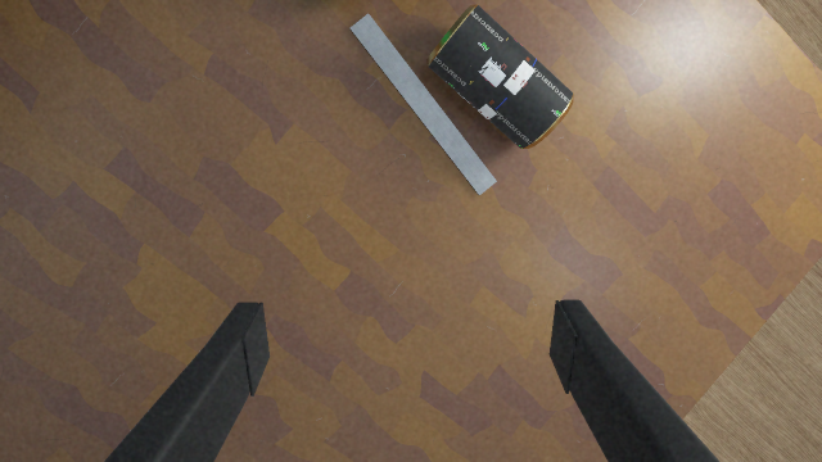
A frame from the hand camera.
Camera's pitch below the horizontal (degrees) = 81
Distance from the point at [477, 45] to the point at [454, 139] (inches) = 3.7
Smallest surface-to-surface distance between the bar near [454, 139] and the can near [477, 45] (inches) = 0.7
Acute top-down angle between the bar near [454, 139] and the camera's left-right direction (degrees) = 51
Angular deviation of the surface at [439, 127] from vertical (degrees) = 90
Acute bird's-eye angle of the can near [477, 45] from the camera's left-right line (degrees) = 40
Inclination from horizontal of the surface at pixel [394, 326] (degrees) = 0
